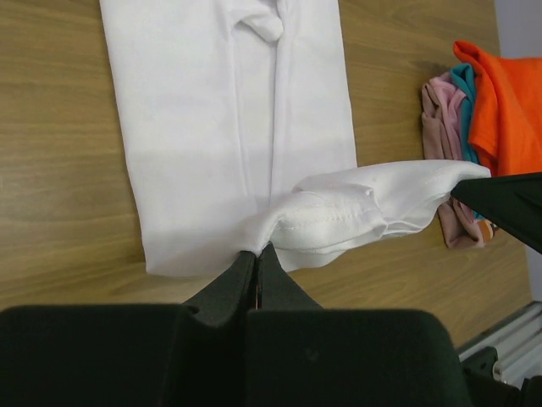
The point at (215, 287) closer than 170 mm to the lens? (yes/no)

yes

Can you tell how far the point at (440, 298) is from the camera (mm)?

It's roughly 448 mm from the lens.

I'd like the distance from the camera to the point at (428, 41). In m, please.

Depth: 0.471 m.

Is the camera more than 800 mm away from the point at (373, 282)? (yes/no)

no

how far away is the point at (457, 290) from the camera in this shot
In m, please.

Around 0.471 m.

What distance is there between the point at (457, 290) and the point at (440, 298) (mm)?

approx 43 mm

